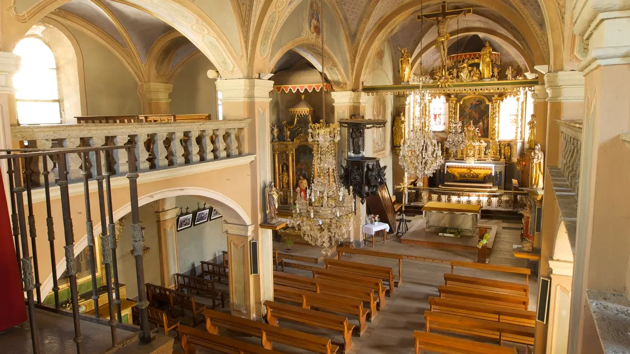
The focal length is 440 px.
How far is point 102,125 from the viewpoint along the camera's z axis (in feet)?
21.0

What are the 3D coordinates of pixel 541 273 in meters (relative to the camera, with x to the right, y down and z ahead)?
(4.18, 1.79, 8.11)

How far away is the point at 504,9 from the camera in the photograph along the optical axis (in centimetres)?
1222

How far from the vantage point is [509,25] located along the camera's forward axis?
50.9ft

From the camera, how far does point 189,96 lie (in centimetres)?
1435

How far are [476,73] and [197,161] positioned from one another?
1803 centimetres

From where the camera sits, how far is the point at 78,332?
2.32 metres

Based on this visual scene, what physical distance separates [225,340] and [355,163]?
21.1ft

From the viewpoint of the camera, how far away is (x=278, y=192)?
1678 centimetres

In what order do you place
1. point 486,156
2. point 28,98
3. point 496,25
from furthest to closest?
1. point 486,156
2. point 496,25
3. point 28,98

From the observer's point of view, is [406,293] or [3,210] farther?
[406,293]

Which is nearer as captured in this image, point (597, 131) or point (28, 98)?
point (597, 131)

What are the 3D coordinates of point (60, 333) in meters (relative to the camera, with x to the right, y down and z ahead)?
(-1.52, 0.93, 2.61)

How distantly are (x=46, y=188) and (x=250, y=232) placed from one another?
7310 millimetres

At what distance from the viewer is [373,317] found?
1041 centimetres

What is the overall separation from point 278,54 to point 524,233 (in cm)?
812

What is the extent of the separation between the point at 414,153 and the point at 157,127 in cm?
789

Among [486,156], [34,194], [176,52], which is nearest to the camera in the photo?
[34,194]

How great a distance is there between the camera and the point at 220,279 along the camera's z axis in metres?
13.5

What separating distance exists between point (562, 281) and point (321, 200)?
14.0 ft

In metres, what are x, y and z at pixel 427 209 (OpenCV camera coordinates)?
(4.38, 1.27, 17.06)

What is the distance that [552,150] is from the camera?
751 cm

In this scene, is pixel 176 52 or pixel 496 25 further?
pixel 496 25
